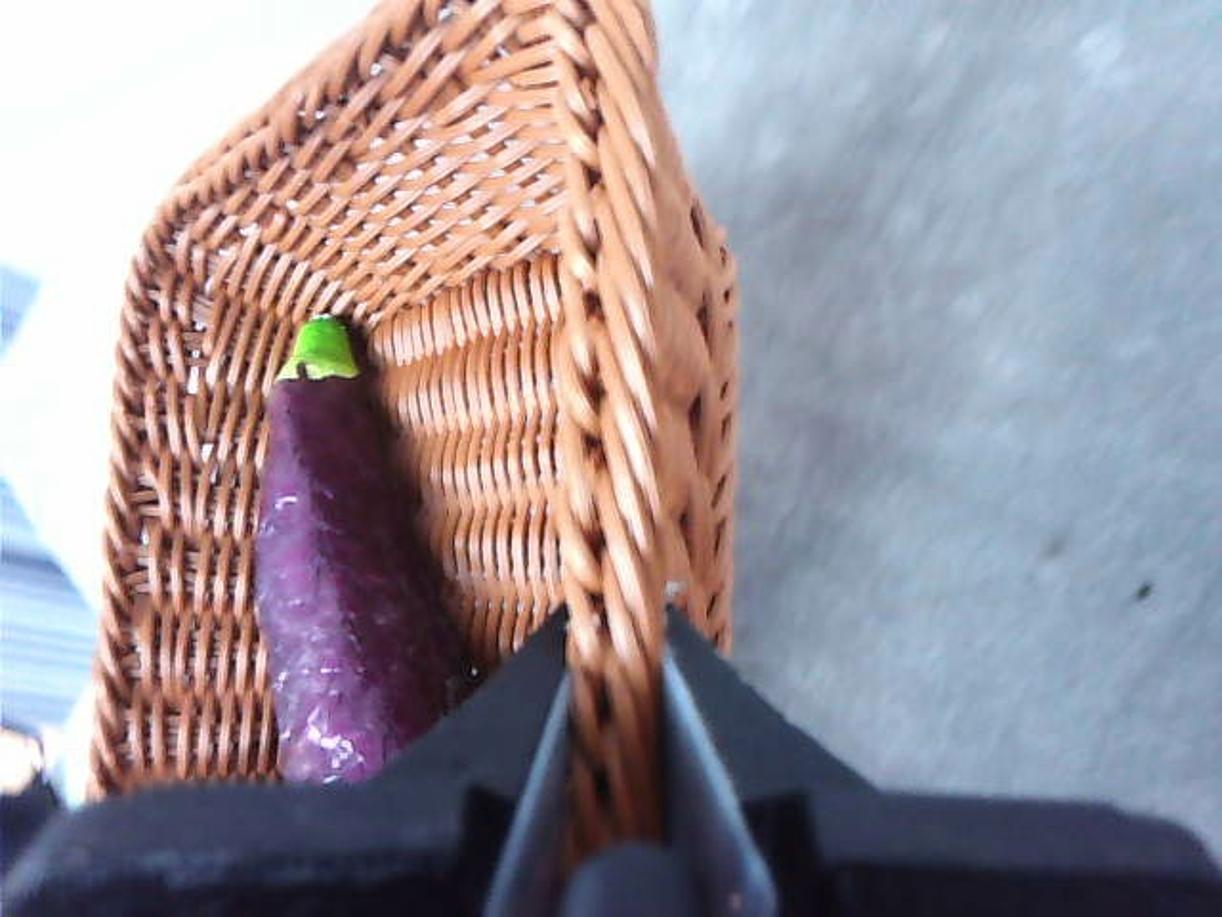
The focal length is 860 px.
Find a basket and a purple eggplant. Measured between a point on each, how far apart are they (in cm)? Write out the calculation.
Basket: at (478, 213), depth ≈ 23.0 cm
Purple eggplant: at (344, 575), depth ≈ 20.9 cm
Difference across the image ≈ 9.8 cm
Depth difference = 23.0 − 20.9 = 2.1 cm
Straight-line distance = √(difference across the image² + depth difference²) = √(9.8² + 2.1²) = 10.0 cm
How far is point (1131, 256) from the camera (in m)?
0.253
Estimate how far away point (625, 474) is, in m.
0.114
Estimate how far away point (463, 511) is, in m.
0.229
